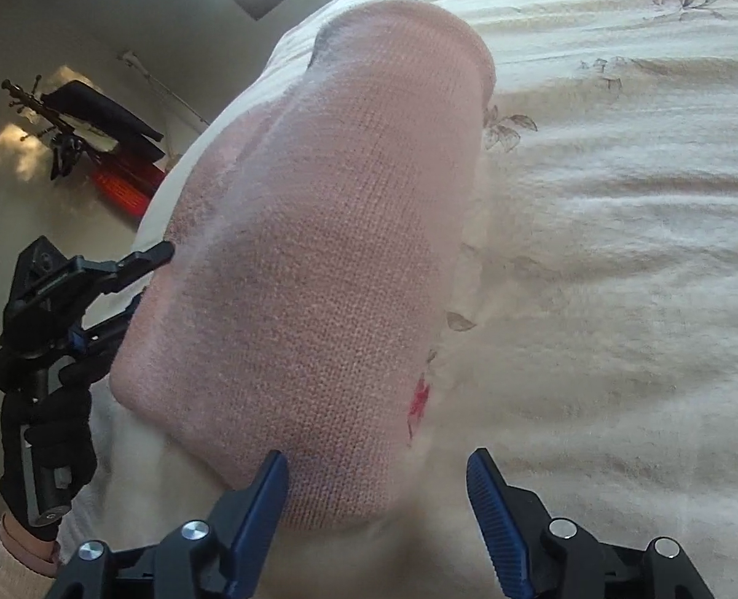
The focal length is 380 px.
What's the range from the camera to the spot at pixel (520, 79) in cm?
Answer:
24.9 centimetres
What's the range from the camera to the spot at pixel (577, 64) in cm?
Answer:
22.5 centimetres
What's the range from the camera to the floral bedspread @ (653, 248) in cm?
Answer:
14.2 centimetres
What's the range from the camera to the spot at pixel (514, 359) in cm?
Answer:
16.2 centimetres
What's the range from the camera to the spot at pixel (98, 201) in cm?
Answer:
174.5 centimetres
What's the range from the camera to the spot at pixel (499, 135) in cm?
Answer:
24.3 centimetres
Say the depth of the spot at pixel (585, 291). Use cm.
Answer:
15.5 centimetres
